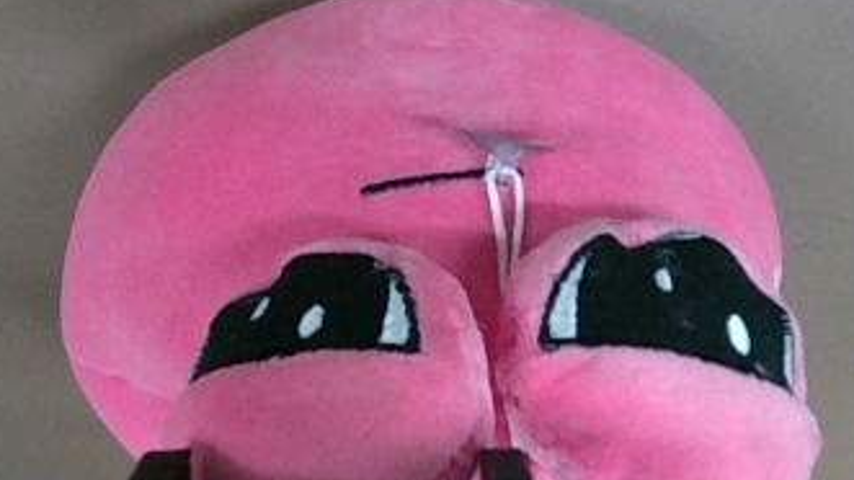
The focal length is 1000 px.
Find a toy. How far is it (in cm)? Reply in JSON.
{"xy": [421, 228], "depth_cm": 19.9}
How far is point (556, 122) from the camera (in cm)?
21.6
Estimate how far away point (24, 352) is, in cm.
33.7
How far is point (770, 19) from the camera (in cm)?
31.9
